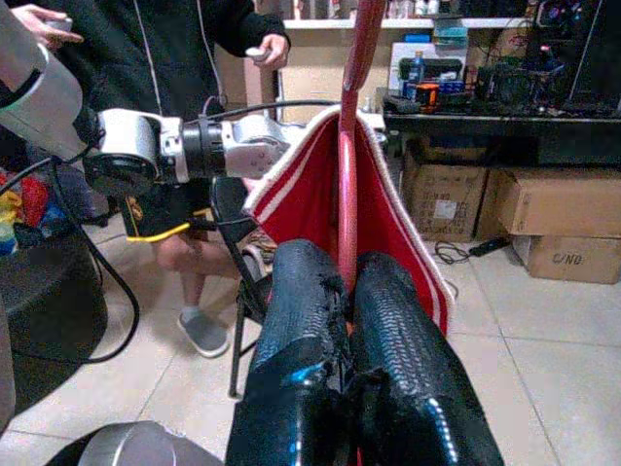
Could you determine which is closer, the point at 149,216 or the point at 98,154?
the point at 98,154

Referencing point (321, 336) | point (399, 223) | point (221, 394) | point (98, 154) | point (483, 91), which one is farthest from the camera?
point (483, 91)

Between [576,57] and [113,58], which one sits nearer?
[113,58]

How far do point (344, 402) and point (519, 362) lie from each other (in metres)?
1.358

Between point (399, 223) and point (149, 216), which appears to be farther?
point (149, 216)

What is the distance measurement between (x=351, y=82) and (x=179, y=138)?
1.016ft

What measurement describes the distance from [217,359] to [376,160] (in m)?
1.225

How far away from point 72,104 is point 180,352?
3.579ft

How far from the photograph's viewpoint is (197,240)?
1.078 m

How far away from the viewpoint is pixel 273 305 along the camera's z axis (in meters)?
0.072

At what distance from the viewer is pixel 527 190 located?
1.434 meters

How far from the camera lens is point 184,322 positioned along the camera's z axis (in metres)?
1.301

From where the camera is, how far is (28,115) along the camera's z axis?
0.938 feet

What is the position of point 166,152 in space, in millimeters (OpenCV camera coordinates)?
(-139, -78, 378)

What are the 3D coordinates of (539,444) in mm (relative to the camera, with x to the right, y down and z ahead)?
(572, 527, 973)

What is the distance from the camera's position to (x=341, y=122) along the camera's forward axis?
11.5 cm

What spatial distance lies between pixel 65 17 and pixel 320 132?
2.667 ft

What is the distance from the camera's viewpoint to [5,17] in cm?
25.4

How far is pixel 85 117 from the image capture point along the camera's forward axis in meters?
0.322

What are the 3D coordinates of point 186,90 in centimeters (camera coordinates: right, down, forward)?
(-28.1, -32.3, 88.1)

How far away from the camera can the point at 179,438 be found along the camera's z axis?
1.236ft

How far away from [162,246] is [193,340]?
1.254ft

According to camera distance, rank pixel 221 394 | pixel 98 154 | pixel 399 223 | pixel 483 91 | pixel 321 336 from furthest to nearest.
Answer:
pixel 483 91, pixel 221 394, pixel 98 154, pixel 399 223, pixel 321 336
